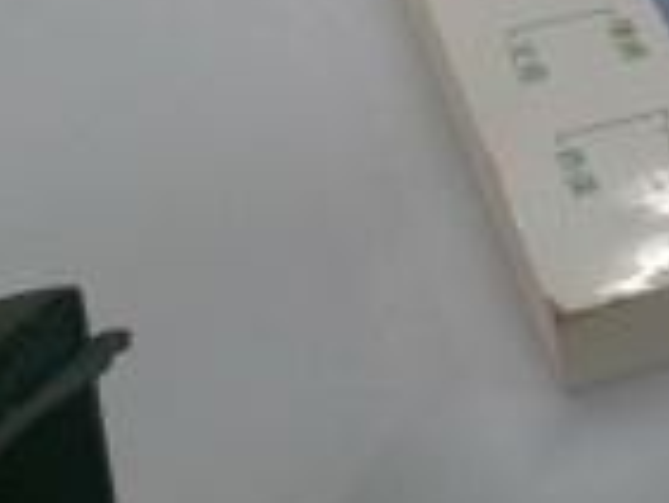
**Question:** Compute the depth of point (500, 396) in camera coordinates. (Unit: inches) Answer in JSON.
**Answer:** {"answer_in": 5.3}

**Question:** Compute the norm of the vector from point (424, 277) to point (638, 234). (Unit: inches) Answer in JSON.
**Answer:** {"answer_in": 1.3}

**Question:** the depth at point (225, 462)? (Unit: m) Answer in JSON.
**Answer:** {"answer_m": 0.137}

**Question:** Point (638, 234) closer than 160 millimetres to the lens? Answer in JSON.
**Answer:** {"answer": true}

